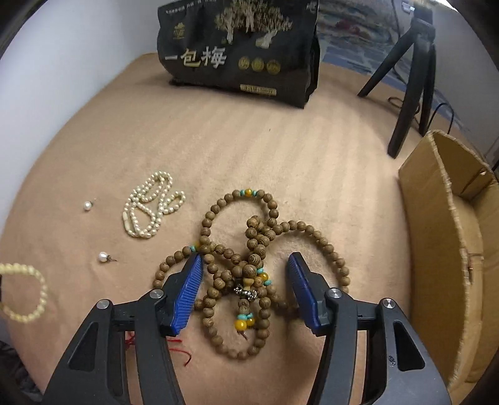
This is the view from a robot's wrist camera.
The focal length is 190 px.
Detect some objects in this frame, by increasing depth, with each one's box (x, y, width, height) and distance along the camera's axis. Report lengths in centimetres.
1. red string: [124, 332, 68, 34]; 8.9 cm
2. brown wooden bead necklace: [153, 188, 198, 172]; 10.5 cm
3. pearl earring: [98, 252, 20, 11]; 12.0 cm
4. white pearl necklace: [122, 171, 64, 68]; 15.3 cm

